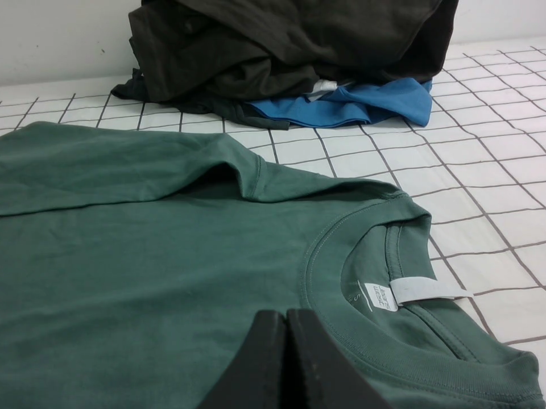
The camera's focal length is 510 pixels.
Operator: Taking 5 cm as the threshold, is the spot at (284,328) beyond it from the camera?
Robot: yes
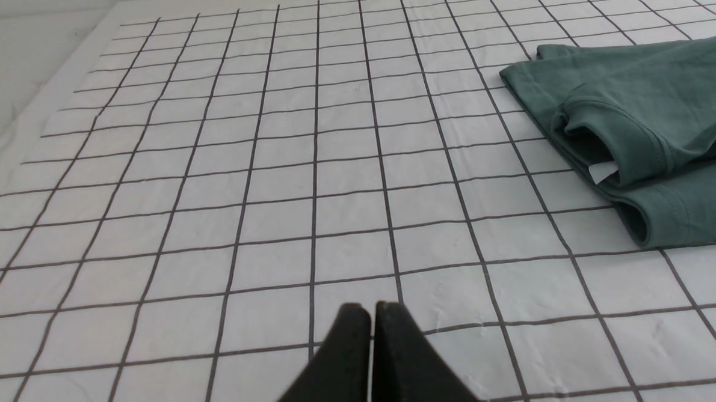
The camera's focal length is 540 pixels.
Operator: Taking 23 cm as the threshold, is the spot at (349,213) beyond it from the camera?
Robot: yes
